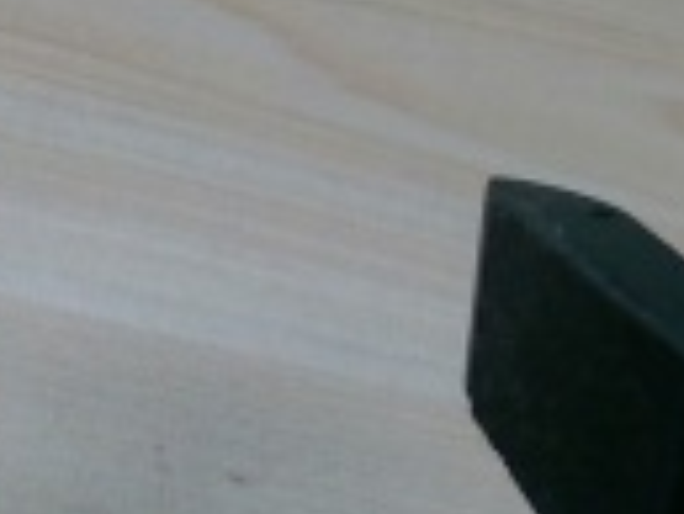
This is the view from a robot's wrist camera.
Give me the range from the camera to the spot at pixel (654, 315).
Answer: 7.9 centimeters
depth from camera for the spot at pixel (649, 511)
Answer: 7.9 centimeters
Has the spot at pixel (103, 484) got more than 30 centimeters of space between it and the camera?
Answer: no
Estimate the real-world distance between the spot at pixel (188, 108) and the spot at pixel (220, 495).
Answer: 6.4 centimeters
